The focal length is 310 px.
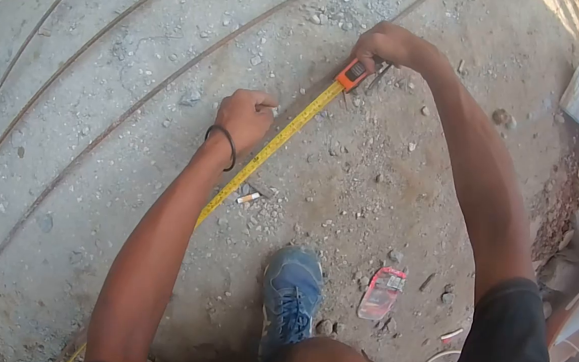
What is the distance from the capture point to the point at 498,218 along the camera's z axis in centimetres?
24.9

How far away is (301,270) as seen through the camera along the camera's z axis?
0.486m

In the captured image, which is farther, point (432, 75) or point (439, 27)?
point (439, 27)

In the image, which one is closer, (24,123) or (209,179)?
(209,179)

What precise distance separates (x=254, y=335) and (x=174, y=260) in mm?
349

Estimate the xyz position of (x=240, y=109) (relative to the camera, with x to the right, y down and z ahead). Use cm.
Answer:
(-6.0, -8.9, 37.5)

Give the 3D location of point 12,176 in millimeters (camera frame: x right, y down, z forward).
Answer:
(-489, -15, 384)

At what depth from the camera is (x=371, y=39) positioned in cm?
36.9

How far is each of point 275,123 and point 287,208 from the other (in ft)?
0.472

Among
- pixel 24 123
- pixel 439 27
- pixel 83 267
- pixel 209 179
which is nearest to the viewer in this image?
pixel 209 179

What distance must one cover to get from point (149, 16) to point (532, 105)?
862 millimetres

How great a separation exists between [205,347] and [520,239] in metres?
0.558

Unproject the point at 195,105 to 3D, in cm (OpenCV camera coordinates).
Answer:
(-14.9, -12.1, 47.0)

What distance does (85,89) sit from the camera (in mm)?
407

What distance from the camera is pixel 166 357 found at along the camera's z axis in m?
0.527

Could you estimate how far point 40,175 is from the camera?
397 millimetres

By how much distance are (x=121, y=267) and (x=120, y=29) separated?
0.382m

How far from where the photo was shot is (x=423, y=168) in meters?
0.566

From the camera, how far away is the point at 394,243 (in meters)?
0.590

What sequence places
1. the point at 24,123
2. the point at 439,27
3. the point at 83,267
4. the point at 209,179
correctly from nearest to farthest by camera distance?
1. the point at 209,179
2. the point at 24,123
3. the point at 83,267
4. the point at 439,27

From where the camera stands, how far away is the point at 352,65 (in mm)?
417

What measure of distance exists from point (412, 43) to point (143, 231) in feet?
1.231

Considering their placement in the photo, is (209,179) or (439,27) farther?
(439,27)
